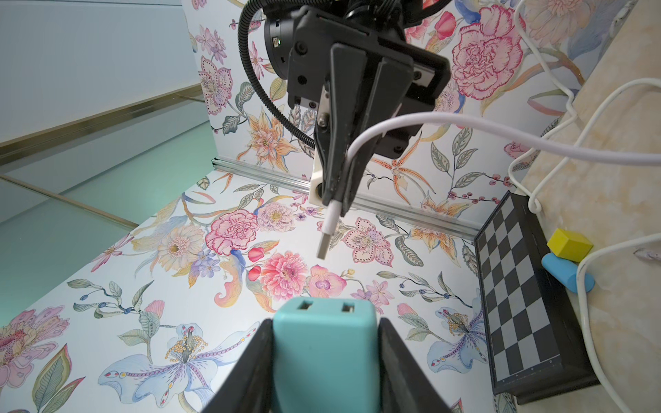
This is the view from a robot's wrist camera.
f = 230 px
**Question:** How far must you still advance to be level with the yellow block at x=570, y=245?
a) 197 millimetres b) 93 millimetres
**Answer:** a) 197 millimetres

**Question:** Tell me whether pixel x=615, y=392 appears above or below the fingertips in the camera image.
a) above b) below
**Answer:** b) below

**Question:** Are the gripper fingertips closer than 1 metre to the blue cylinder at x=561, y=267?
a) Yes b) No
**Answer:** a) Yes

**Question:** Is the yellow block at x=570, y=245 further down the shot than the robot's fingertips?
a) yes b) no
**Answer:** b) no

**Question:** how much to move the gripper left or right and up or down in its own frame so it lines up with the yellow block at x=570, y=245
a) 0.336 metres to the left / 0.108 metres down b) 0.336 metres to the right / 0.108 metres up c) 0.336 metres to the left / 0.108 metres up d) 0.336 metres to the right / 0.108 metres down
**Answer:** d) 0.336 metres to the right / 0.108 metres down

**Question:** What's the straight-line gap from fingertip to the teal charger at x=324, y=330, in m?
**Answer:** 0.014 metres

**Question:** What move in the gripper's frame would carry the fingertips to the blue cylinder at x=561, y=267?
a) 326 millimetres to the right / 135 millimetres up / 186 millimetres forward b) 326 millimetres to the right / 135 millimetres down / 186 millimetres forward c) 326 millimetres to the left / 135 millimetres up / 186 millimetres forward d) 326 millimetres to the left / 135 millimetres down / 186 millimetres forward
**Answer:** b) 326 millimetres to the right / 135 millimetres down / 186 millimetres forward

